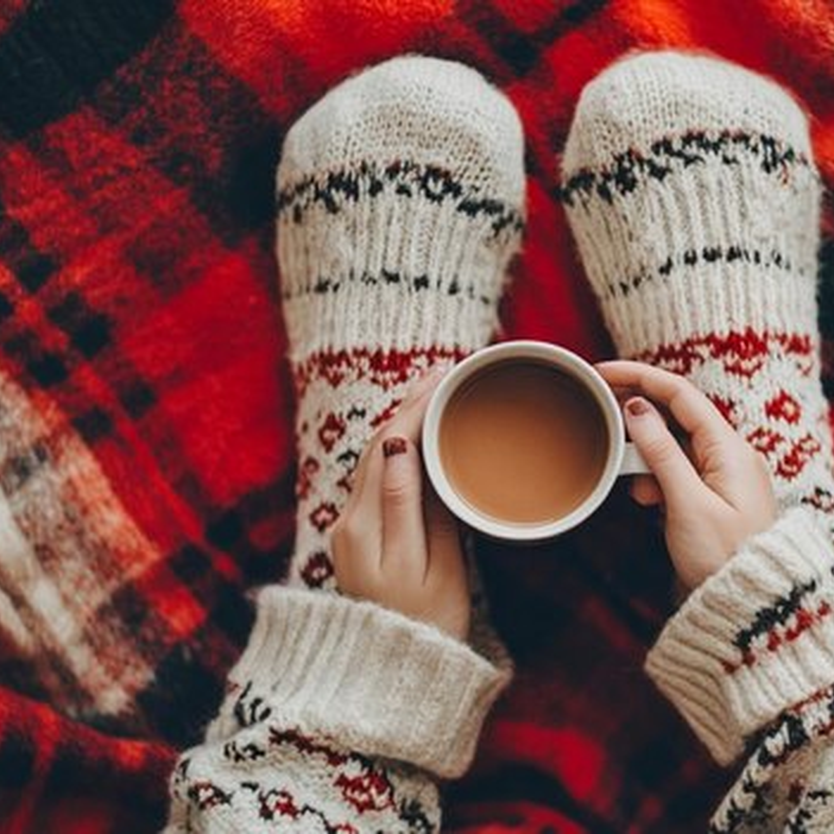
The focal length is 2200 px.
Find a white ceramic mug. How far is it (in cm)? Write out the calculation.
Location: (576, 374)
Edge pixels: (424, 431), (633, 445)
Apparent span = sqrt((633 - 424)**2 + (445 - 431)**2) = 209 px
True span ~ 8.6 cm
Distance = focal length * true span / apparent span = 2200 * 8.6 / 209 = 90.5 cm
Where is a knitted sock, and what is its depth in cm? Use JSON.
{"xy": [716, 262], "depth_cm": 101.3}
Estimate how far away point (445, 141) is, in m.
1.016
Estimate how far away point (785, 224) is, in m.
1.020
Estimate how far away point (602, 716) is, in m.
1.022
